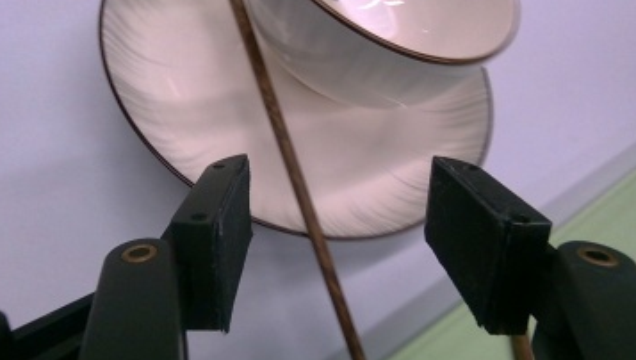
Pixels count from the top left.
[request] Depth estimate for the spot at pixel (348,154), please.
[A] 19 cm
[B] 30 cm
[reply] A
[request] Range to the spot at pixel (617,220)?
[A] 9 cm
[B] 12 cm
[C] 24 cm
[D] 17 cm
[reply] C
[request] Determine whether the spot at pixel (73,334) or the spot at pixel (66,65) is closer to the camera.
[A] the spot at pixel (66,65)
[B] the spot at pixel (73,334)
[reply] B
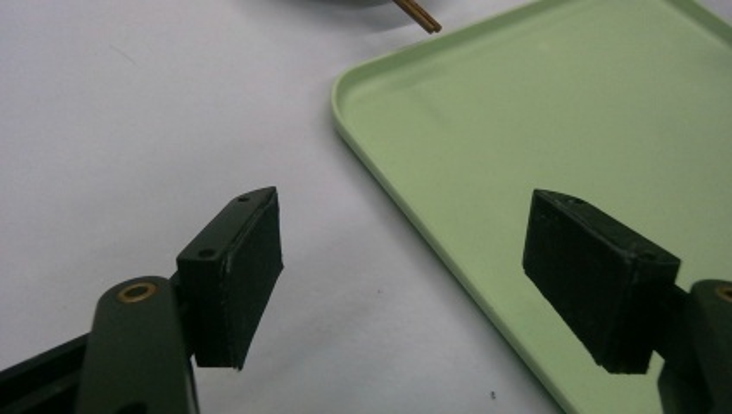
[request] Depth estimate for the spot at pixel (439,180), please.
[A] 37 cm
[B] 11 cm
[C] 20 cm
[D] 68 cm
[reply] C
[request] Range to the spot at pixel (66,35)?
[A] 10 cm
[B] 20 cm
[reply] B
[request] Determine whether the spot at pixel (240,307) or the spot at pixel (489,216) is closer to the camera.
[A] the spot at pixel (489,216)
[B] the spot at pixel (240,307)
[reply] B
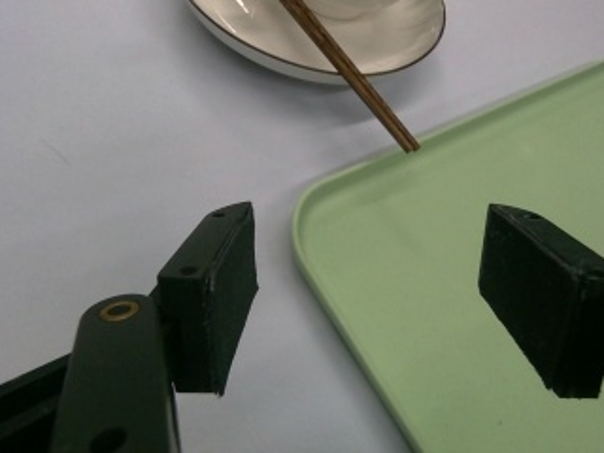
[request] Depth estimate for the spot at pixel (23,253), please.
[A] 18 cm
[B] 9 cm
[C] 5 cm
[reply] A
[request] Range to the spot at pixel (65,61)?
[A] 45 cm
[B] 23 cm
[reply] B
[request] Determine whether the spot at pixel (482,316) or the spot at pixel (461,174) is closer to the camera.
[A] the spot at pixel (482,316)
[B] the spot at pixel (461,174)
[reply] A
